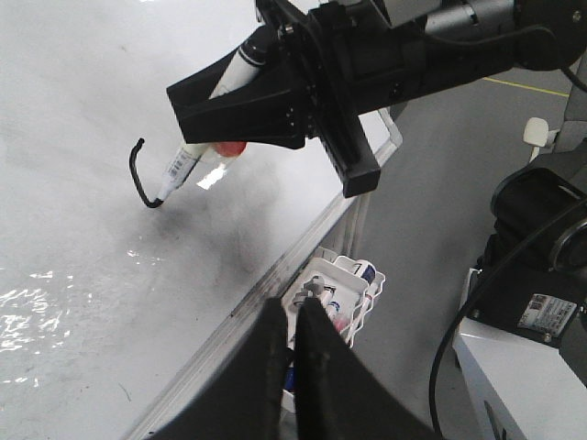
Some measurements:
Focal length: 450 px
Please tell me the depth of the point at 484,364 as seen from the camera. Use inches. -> 18.4 in
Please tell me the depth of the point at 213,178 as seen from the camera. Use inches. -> 14.0 in
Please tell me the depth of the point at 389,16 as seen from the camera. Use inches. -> 10.1 in
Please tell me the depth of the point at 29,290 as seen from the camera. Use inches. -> 9.3 in
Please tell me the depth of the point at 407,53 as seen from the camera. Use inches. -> 9.9 in
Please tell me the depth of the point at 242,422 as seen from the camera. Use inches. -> 2.5 in
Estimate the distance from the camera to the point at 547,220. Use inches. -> 16.2 in
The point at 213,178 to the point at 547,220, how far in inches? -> 11.8 in
